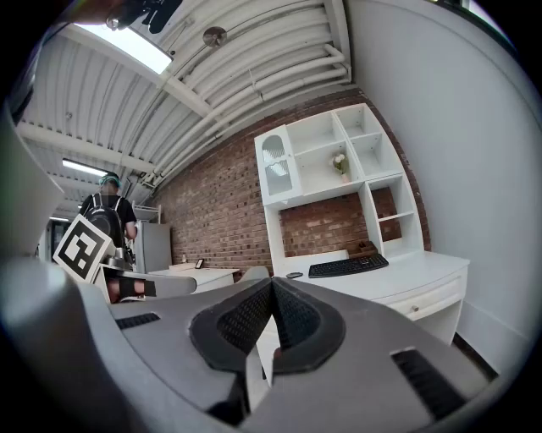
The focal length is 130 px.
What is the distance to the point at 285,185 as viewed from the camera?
0.884m

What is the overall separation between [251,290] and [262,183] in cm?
93.0

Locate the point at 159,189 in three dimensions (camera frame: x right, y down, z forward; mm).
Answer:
(-2976, -674, 2700)

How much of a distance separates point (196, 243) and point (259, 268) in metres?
1.174

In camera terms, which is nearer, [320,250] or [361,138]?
[361,138]

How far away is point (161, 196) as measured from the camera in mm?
2572

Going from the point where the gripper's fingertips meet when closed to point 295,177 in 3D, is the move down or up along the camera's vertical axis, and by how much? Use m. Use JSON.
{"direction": "up", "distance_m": 0.318}

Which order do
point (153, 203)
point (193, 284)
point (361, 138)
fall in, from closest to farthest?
point (193, 284) < point (361, 138) < point (153, 203)

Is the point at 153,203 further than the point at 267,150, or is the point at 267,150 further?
the point at 153,203

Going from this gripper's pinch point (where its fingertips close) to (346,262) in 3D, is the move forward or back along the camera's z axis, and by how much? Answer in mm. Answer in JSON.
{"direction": "forward", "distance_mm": 569}

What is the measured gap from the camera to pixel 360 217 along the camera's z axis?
3.051 ft

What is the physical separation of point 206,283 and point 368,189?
1.397m

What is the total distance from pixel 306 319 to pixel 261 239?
4.058 ft

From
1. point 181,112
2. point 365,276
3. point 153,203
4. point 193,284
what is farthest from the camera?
point 153,203

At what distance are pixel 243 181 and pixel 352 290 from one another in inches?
55.87

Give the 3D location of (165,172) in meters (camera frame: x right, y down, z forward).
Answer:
(-2.109, -0.856, 2.023)

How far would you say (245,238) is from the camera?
1358mm

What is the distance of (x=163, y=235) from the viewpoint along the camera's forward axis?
1.902 m

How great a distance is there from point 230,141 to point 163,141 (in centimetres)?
139.9

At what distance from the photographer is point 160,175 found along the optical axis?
6.844 feet

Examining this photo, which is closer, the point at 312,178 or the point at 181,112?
the point at 312,178

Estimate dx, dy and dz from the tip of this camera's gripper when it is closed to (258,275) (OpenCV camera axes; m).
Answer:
(-0.117, 0.495, 0.991)

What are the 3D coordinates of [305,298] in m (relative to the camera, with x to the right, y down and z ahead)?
(0.020, 0.051, 0.068)

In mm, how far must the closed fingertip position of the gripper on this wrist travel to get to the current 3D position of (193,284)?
108

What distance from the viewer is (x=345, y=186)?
2.452 ft

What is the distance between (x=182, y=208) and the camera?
78.75 inches

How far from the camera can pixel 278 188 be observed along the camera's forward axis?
909mm
